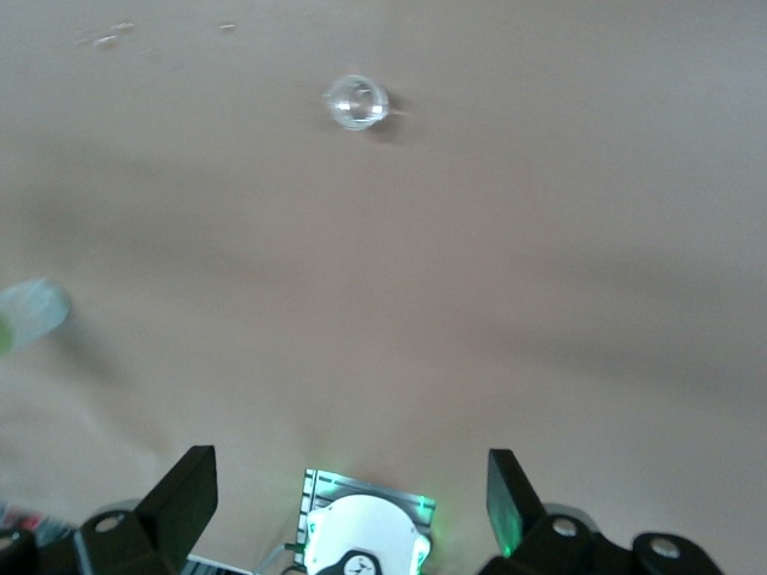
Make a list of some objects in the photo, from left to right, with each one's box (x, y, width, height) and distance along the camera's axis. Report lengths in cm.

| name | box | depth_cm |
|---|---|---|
| translucent plastic bottle | [0, 279, 70, 76] | 59.5 |
| clear glass cup | [325, 75, 64, 56] | 48.6 |

